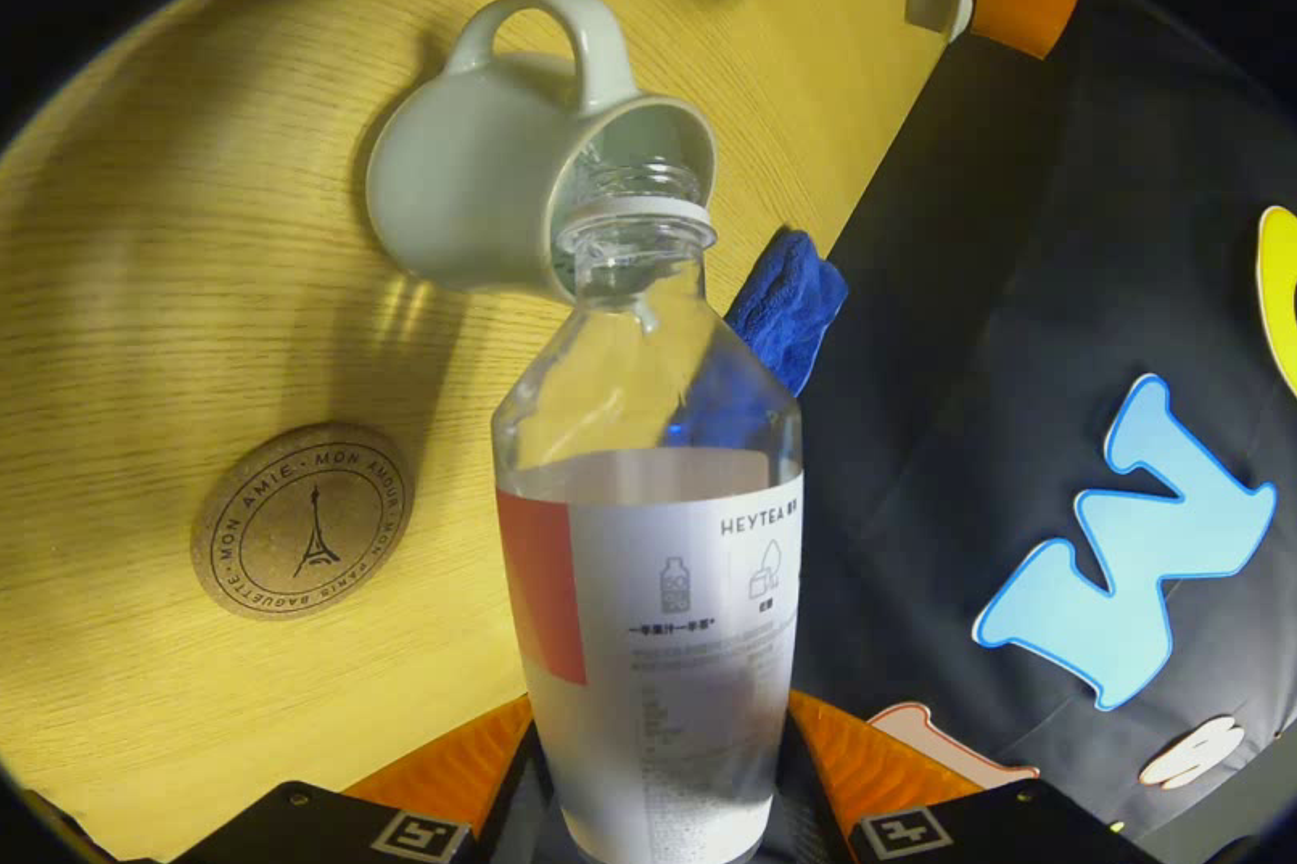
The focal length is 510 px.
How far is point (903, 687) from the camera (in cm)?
50.1
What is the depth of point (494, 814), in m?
0.076
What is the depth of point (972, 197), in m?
0.379
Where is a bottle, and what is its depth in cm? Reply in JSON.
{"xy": [644, 427], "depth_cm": 8.1}
